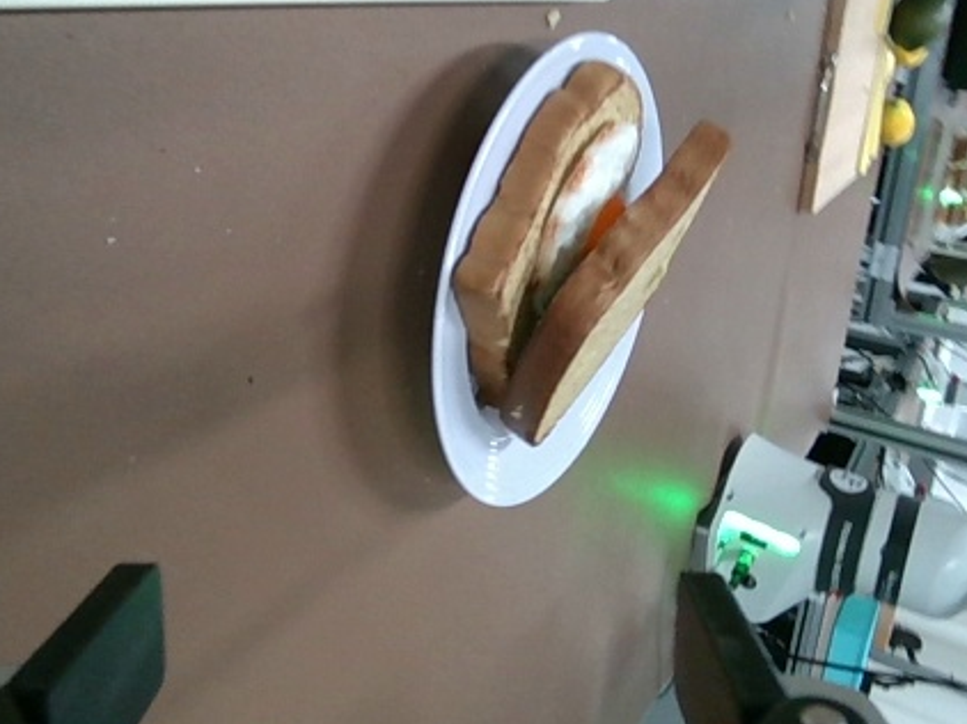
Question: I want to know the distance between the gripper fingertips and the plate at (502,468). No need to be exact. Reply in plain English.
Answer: The gap from the gripper tips to the plate at (502,468) is around 24 cm.

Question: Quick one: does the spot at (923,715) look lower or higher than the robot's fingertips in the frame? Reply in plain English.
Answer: In the frame, the spot at (923,715) appears lower than the robot's fingertips.

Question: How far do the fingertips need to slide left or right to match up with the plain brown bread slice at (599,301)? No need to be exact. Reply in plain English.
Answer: The left/right gap between the gripper fingers and the plain brown bread slice at (599,301) measures 6 cm right.

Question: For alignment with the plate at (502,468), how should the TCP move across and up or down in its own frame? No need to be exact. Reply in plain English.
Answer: To center the plate at (502,468) on the tool axis, the gripper moves 2 cm right and 4 cm down.

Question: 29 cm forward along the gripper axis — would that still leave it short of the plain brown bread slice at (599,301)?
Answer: nope

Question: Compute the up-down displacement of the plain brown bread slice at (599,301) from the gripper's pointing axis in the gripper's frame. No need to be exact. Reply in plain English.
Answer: The up/down move of the end effector in its own frame that lines it up with the plain brown bread slice at (599,301) is 4 cm up.

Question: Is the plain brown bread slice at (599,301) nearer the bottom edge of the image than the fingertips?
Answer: Nope.

